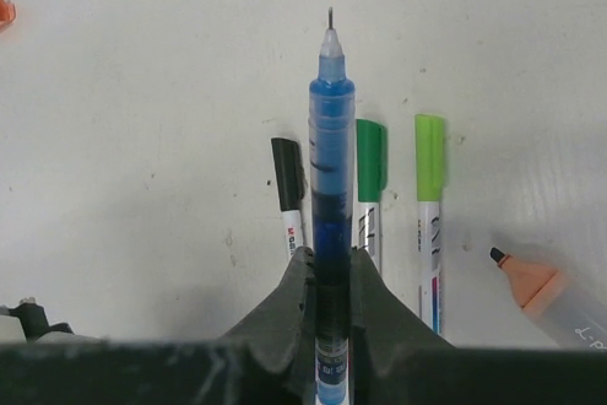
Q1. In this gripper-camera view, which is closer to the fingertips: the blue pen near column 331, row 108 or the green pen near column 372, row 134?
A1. blue pen

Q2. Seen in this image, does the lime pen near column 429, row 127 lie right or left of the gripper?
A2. right

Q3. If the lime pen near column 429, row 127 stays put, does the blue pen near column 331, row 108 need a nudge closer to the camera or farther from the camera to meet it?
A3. farther

